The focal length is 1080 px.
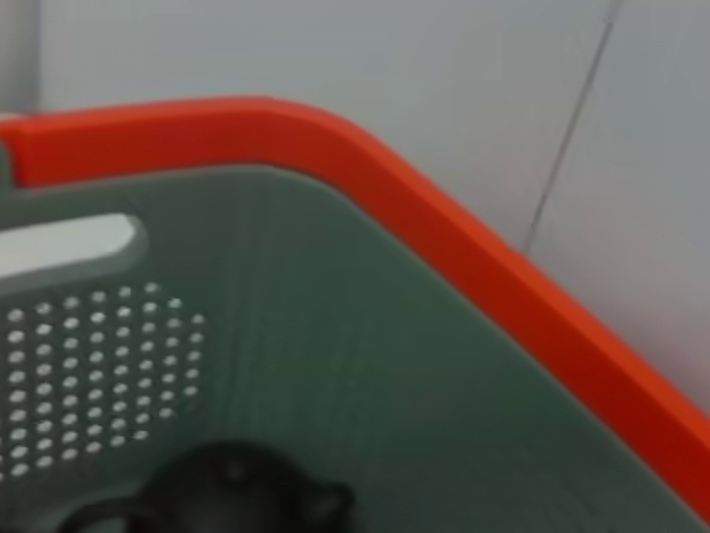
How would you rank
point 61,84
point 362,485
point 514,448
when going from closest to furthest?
point 514,448 < point 362,485 < point 61,84

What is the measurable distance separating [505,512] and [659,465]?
71mm

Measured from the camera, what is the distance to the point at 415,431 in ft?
1.30

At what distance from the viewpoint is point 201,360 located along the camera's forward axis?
1.425ft

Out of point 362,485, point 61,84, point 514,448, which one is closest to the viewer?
point 514,448

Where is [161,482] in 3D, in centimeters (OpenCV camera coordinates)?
(-7.9, 8.9, 44.9)

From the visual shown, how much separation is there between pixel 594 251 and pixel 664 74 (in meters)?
0.07

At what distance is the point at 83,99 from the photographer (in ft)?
2.15

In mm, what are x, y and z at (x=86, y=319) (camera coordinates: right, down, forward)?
(-96, 19, 395)

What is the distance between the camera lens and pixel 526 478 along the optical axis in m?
0.36

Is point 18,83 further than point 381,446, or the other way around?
point 18,83

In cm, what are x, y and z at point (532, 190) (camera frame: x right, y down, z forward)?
(6.5, -2.8, 39.3)

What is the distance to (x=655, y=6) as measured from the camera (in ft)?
1.12

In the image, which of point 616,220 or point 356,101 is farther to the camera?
point 356,101

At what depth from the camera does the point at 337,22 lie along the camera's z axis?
1.501ft

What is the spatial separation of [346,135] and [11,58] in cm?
35.5

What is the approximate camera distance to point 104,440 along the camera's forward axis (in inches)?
17.28

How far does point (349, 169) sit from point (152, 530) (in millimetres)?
166

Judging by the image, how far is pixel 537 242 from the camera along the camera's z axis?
0.39m

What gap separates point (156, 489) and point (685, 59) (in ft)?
0.87

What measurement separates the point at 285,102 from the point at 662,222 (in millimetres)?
142

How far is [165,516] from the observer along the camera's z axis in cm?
43.2

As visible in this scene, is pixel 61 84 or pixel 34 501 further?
pixel 61 84
